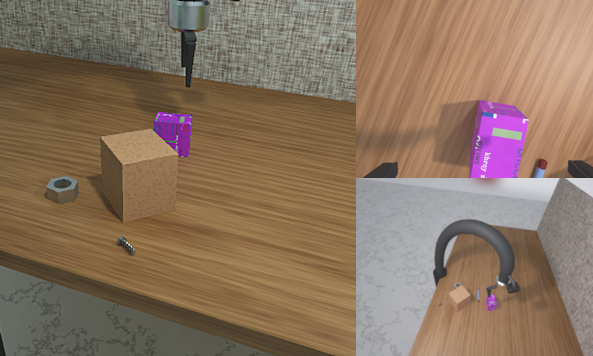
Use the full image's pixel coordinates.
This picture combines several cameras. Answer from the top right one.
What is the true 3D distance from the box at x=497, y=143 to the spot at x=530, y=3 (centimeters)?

15.2cm

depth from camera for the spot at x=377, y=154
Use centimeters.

25.5cm

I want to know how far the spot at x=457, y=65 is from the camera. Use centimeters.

24.5cm

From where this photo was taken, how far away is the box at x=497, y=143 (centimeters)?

19.1cm

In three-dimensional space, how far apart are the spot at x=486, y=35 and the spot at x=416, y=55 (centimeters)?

8.1cm

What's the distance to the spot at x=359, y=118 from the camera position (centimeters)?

25.0cm

